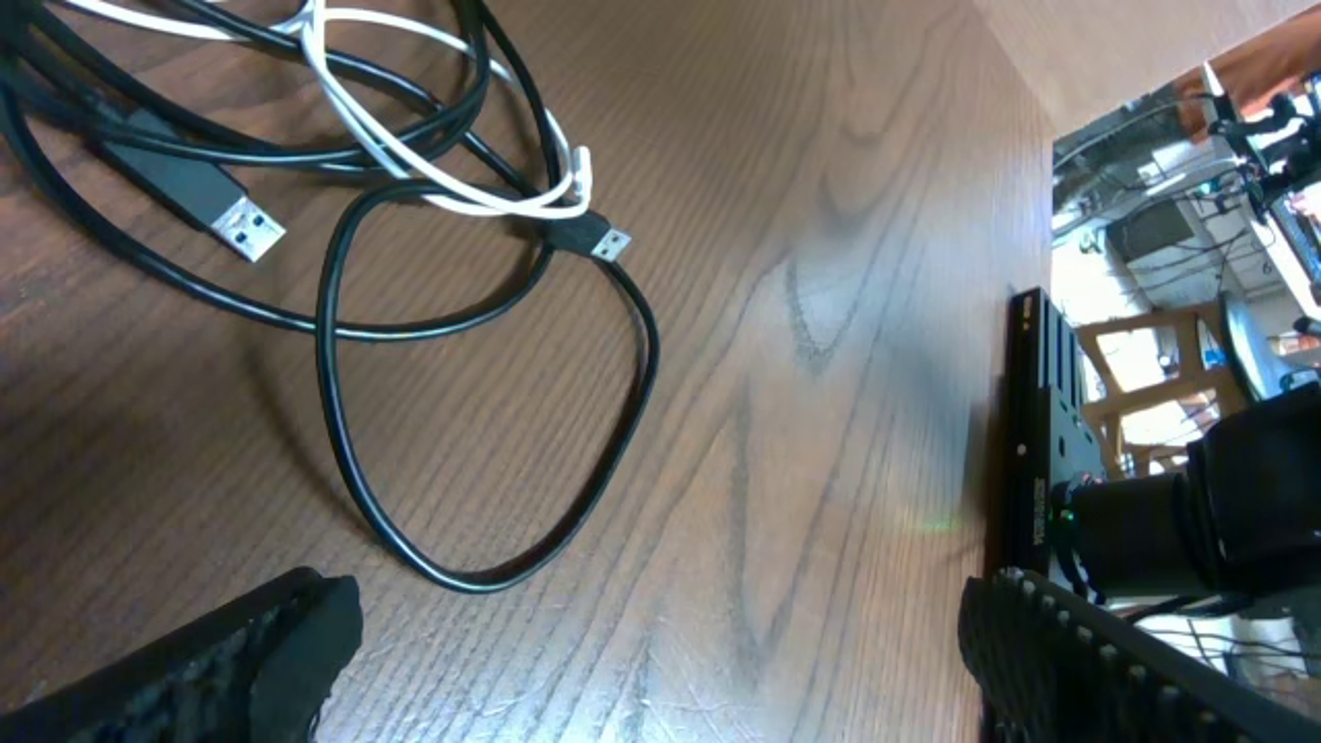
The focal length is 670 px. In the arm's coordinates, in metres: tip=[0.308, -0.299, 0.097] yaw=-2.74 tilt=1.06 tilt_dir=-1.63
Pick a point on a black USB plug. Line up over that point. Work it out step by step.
Black USB plug: pixel (190, 186)
Where the gripper would land: (403, 639)
Error right in the picture: about -0.074 m
Error up in the picture: about 0.100 m
Picture right, in the arm's axes = (cos(yaw), sin(yaw)) = (cos(-2.74), sin(-2.74)) = (-0.920, -0.391)
Picture up, in the arm's axes = (-sin(yaw), cos(yaw)) = (0.391, -0.920)
Move = error right * picture right + error up * picture up = -0.074 * (-0.920, -0.391) + 0.100 * (0.391, -0.920) = (0.107, -0.063) m
Target = tip + move = (0.308, -0.299) + (0.107, -0.063) = (0.415, -0.362) m
Distance to move = sqrt(0.107^2 + (-0.063)^2) = 0.124 m
Lined up before the move (within 0.02 m)? 0.124 >= 0.02, so no
